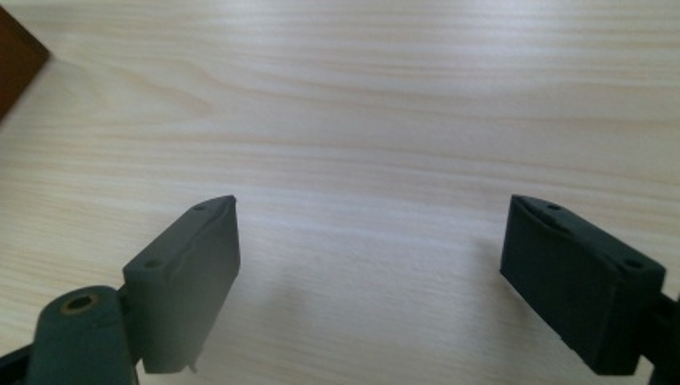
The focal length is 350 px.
Prompt: depth of the point at [659, 223]
Measure in centimetres. Answer in a sentence.
Response: I'd estimate 11.0 cm.

Prompt: depth of the point at [377, 148]
Measure in centimetres. Answer in a sentence.
Response: I'd estimate 13.6 cm.

Prompt: depth of the point at [368, 23]
Measure in centimetres. Answer in a sentence.
Response: I'd estimate 16.7 cm.

Prompt: depth of the point at [337, 100]
Measure in centimetres. Answer in a sentence.
Response: I'd estimate 14.9 cm.

Prompt: depth of the point at [425, 243]
Measure in centimetres. Answer in a sentence.
Response: I'd estimate 11.8 cm.

Prompt: depth of the point at [438, 334]
Measure in centimetres. Answer in a sentence.
Response: I'd estimate 10.5 cm.

Prompt: Are the camera and the point at [302, 336] separated by more than 5 cm? True or false?
Response: True.

